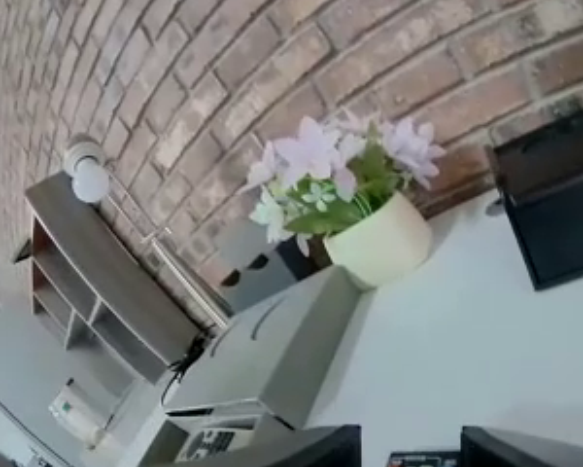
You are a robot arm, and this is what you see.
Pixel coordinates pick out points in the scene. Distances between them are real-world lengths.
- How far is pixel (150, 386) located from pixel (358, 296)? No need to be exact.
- 908 mm.
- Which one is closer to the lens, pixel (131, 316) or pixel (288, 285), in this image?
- Pixel (288, 285).
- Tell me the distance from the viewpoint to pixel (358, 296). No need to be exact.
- 339 mm.
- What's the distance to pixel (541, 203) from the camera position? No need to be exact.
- 128 mm.
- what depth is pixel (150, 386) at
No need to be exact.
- 923 mm.
